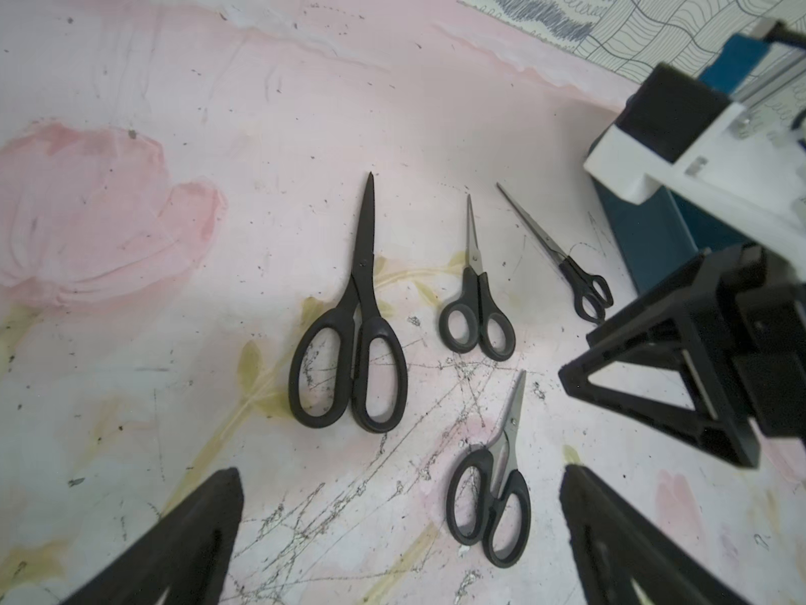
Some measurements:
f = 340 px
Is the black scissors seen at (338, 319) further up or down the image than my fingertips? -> up
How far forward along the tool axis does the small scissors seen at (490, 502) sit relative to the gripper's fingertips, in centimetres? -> 7.0 centimetres
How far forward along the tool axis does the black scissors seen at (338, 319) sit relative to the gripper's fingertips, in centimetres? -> 11.6 centimetres
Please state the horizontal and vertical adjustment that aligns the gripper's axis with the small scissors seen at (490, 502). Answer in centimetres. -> 5.5 centimetres to the right and 11.2 centimetres down
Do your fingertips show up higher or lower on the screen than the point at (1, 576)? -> higher
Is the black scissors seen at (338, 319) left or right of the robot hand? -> left
